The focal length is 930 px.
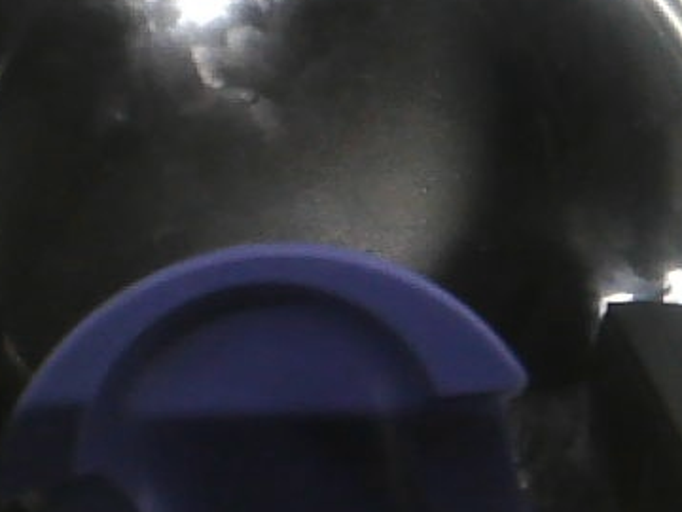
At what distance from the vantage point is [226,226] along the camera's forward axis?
0.733ft

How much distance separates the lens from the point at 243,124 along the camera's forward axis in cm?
21.8

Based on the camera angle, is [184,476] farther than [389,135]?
No

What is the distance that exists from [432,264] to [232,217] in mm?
52

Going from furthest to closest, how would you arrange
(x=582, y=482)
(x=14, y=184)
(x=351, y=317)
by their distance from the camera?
(x=14, y=184) → (x=582, y=482) → (x=351, y=317)

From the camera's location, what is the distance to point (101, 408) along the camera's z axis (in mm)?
92

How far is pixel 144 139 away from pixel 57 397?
0.438ft

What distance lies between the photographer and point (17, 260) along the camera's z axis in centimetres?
22.1

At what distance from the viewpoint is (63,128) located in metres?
0.21

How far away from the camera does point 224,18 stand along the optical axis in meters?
0.21

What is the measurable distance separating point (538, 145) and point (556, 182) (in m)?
0.01

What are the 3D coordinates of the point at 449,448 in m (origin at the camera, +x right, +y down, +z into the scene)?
(0.011, 0.019, 0.099)

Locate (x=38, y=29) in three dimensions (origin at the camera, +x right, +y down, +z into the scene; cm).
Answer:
(-6.8, -5.1, 20.3)

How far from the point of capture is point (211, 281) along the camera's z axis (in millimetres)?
92

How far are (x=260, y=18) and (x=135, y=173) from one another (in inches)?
1.86

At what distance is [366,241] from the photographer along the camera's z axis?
0.757ft

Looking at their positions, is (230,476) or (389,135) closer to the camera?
(230,476)

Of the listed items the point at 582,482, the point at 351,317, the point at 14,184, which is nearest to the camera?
the point at 351,317

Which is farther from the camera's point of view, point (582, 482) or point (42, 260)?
point (42, 260)

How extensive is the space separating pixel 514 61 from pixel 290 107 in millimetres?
54

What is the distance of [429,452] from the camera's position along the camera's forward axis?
99 mm

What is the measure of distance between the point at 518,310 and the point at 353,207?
0.05 m

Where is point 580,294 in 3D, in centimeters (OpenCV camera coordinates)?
(5.0, 0.8, 19.8)
